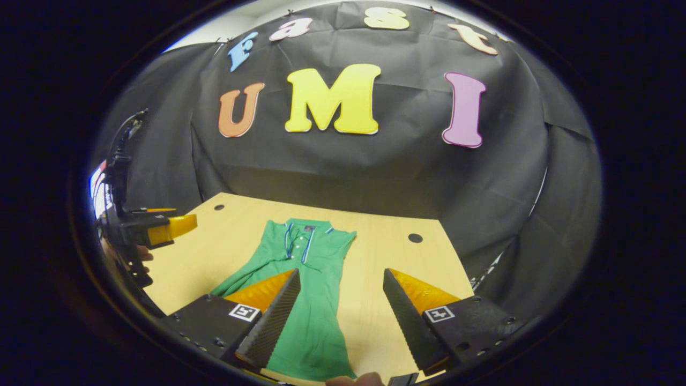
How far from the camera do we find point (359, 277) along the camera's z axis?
391mm

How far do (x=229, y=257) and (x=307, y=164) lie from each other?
1.484 feet

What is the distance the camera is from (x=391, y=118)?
19.05 inches

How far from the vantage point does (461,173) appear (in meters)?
0.51

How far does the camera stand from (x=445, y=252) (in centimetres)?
47.2

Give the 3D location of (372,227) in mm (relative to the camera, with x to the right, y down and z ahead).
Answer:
(104, 124, 616)

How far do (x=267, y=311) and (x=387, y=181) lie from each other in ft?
1.89

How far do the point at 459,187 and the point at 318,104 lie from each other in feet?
2.02

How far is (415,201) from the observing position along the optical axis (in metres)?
0.63

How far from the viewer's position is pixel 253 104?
559mm

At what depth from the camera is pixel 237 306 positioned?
0.06 meters

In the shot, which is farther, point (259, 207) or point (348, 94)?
point (259, 207)

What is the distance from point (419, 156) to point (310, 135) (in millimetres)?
388

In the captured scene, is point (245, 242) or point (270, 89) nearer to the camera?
point (245, 242)

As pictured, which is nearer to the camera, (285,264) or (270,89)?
(285,264)

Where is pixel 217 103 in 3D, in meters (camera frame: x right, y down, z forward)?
(-0.659, -0.554, 0.576)

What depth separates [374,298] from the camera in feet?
1.08

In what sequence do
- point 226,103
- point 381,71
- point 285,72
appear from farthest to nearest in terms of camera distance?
point 226,103 → point 285,72 → point 381,71

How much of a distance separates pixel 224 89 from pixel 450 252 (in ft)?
4.24

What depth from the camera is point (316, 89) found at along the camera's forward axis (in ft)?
1.62

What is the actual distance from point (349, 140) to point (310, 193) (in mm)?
289

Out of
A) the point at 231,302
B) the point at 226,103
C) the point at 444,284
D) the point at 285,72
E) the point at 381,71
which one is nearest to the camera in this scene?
the point at 231,302

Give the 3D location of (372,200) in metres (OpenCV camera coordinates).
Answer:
(0.112, 0.013, 0.660)
